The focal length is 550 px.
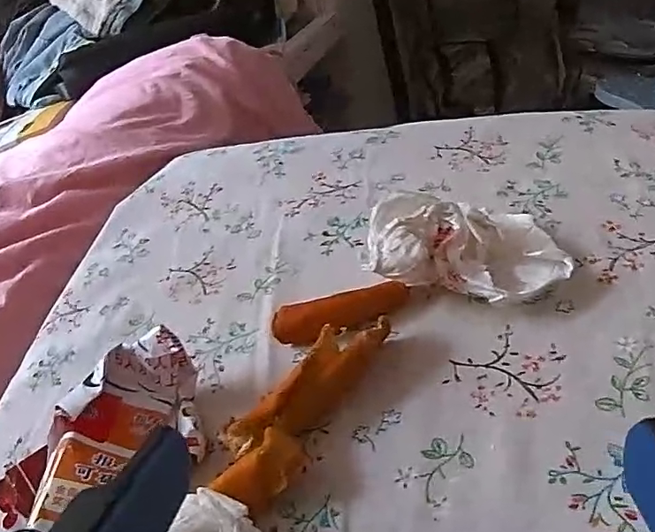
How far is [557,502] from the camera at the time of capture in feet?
0.59

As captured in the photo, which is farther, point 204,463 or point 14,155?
point 14,155

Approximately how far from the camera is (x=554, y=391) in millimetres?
219

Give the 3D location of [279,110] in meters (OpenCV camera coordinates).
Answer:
(-0.062, -0.190, 0.648)

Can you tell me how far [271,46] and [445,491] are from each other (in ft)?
2.43

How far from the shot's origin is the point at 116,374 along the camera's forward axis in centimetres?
25.7

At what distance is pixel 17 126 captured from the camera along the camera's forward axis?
0.73 m

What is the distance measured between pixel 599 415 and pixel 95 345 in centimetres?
29.6

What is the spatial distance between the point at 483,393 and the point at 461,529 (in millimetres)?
66

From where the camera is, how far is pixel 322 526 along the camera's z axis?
8.00 inches

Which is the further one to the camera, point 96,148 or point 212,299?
point 96,148

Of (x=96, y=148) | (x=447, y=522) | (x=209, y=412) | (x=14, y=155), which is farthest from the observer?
(x=14, y=155)

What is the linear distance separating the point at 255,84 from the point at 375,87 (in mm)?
591

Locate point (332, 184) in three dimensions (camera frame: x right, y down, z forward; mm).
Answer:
(3, -60, 398)

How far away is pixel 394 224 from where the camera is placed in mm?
278

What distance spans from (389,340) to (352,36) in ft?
2.99

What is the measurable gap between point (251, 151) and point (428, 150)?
6.12 inches

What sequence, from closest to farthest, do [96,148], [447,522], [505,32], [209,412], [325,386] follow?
[447,522] → [325,386] → [209,412] → [96,148] → [505,32]

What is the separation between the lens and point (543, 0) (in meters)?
1.23

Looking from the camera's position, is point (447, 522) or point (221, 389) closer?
point (447, 522)

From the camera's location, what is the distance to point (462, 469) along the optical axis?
0.674 ft

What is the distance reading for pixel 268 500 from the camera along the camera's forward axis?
21.7 cm

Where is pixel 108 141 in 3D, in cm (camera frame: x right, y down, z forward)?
(-23.0, -12.7, 52.4)
